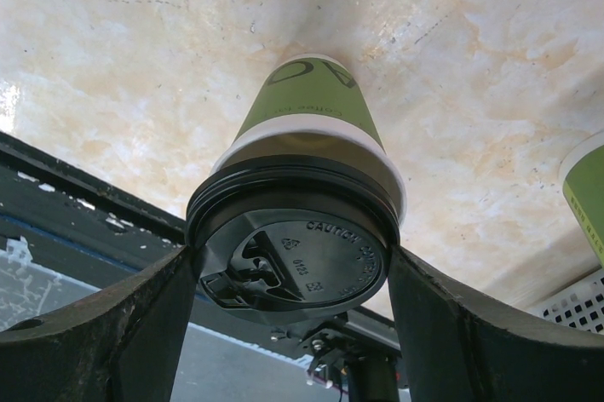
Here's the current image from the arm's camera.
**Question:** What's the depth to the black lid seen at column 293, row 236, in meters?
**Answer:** 0.128 m

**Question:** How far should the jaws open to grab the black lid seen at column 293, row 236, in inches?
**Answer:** 2.9 in

